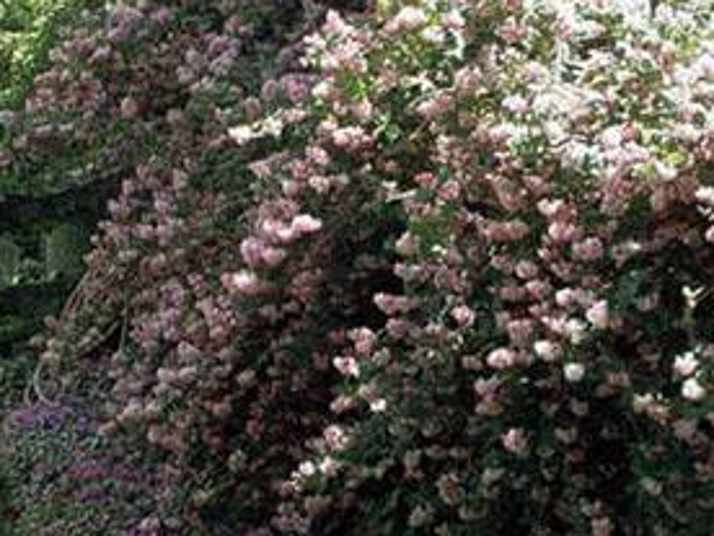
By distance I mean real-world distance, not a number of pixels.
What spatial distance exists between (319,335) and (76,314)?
5.75ft

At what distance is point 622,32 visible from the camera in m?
3.99

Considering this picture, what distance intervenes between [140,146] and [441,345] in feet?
7.42

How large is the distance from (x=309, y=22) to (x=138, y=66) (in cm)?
67

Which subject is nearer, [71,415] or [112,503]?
[112,503]

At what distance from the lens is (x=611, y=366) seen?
11.5 ft

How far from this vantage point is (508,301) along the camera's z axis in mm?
3706

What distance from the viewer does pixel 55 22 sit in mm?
7719

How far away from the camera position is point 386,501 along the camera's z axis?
3.97m

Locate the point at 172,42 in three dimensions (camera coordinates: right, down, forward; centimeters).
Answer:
(-61, -74, 576)

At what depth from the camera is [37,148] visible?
234 inches

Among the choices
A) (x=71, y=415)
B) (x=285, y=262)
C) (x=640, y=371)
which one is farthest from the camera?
(x=71, y=415)

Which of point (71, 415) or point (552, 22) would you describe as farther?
point (71, 415)

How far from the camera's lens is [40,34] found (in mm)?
8776

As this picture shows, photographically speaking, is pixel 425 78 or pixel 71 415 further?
pixel 71 415

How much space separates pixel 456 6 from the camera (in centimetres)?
416

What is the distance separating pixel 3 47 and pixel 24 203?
611cm

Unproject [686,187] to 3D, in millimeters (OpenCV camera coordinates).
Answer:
(659, -161, 3559)

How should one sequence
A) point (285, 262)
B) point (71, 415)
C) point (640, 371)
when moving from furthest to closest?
point (71, 415) → point (285, 262) → point (640, 371)

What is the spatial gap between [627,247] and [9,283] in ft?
14.0

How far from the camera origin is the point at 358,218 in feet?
14.0

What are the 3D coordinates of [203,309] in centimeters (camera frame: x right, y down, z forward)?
(-39, 10, 445)

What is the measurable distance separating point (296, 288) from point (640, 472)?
3.58 ft
